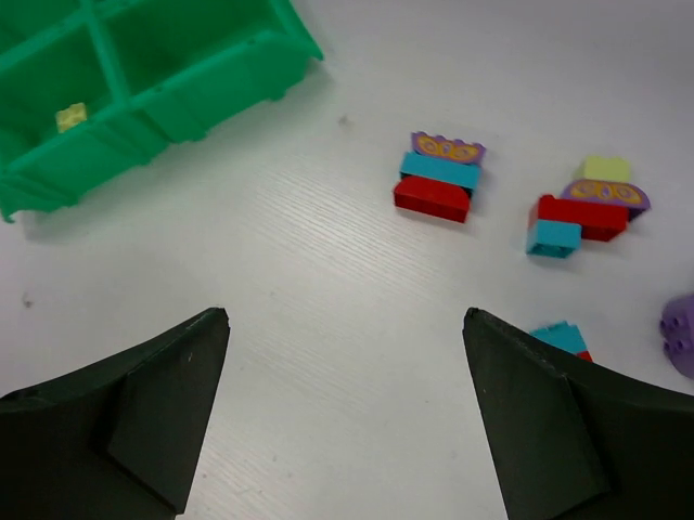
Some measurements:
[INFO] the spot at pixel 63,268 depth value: 41.6 cm
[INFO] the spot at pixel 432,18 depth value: 42.8 cm
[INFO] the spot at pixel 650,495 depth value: 6.0 cm
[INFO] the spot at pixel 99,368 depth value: 9.2 cm
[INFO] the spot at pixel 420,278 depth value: 35.7 cm
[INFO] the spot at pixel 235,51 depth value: 35.5 cm
